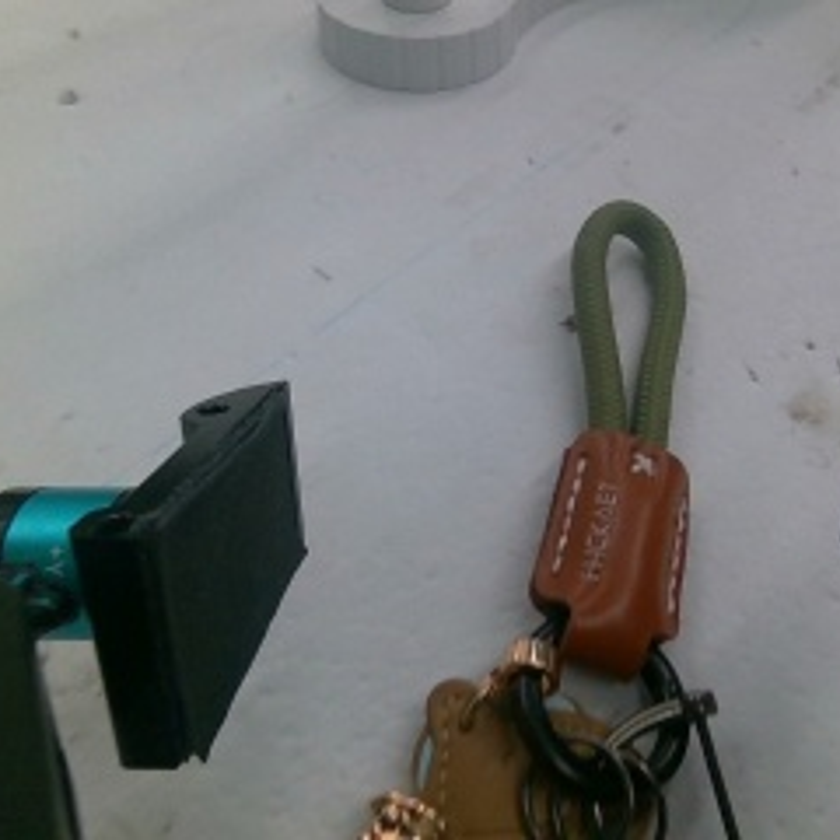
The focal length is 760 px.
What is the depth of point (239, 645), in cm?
8.0
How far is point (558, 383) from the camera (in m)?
0.155
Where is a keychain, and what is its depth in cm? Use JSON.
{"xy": [530, 771], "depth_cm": 10.7}
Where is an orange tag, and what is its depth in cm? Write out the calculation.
Location: (614, 551)
Opposite edges: (598, 667), (623, 434)
Size in the image = √((623 - 598)² + (667 - 434)²) = 234 px
Real size ≈ 4.0 cm
Depth = focal length × real size / size in the image = 760 × 4.0 / 234 = 13.0 cm
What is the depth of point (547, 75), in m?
0.223
